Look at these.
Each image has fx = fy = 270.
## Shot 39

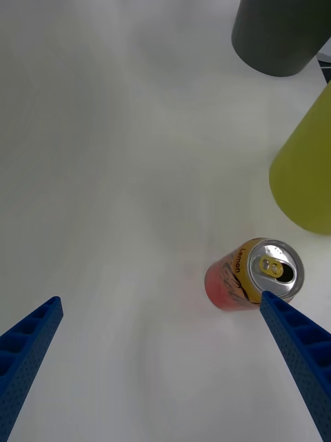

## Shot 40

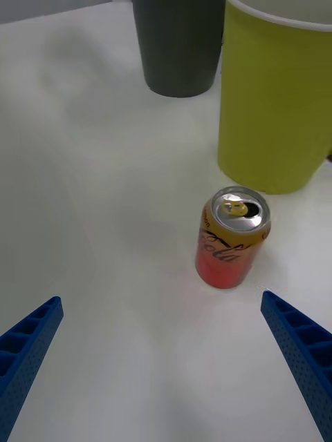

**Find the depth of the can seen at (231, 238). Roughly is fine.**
10 inches.

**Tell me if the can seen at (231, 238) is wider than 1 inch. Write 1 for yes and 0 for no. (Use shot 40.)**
1

